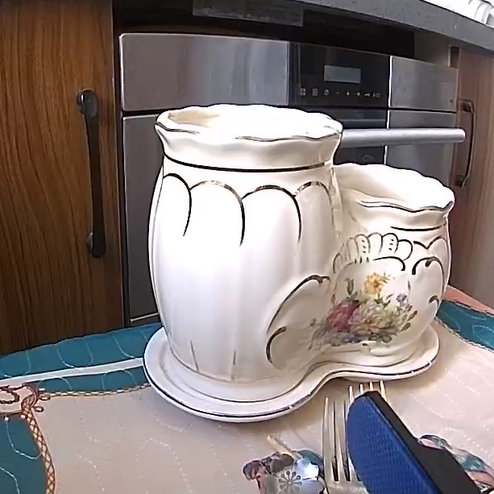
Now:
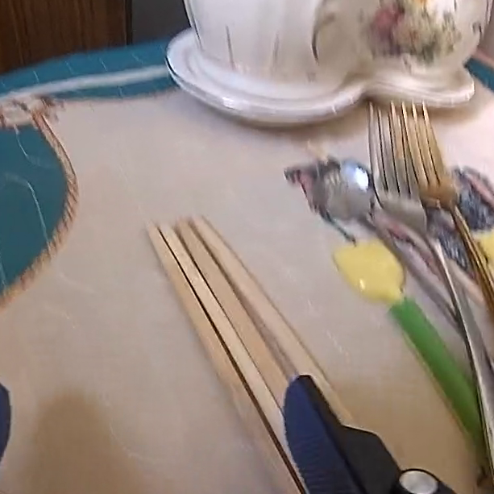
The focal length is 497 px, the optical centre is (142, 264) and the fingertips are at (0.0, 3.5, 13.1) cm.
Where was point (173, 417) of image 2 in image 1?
out of view
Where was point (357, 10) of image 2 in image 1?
[308, 319]
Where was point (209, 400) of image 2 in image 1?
out of view
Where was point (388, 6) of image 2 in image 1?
[341, 304]
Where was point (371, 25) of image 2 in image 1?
[325, 325]
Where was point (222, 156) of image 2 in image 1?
[185, 453]
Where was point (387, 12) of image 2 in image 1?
[341, 309]
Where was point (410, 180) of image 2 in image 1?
[358, 468]
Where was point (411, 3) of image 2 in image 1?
[365, 295]
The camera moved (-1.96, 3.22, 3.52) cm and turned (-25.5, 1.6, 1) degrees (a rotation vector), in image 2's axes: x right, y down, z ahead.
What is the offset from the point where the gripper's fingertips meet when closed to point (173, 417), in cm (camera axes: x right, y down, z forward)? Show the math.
Match in image 1: out of view, so can't triangulate
Estimated depth ≈ 13.6 cm
Right of the camera = (x − centre x) × depth ÷ focal length = (173 − 142) × 13.6 ÷ 497 = 0.8 cm
Down from the camera = (y − centre y) × depth ÷ focal length = (417 − 264) × 13.6 ÷ 497 = 4.2 cm
Offset = (right, down, depth) − fingertips = (0.8, 4.2, 13.6) − (0.0, 3.5, 13.1) = (0.8, 0.7, 0.5) cm
If I closed now, would that point be between the fingertips? yes
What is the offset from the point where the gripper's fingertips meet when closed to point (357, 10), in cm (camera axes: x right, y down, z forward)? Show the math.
Match in image 1: (308, 319)
Lens distortion: too large to triangulate
Estimated depth ≈ 17.2 cm
Right of the camera ≈ 8.9 cm
Down from the camera ≈ -10.5 cm
Offset = (right, down, depth) − fingertips = (8.9, -10.5, 17.2) − (0.0, 3.5, 13.1) = (8.9, -14.0, 4.1) cm
If I closed now, would that point be between the fingertips? no
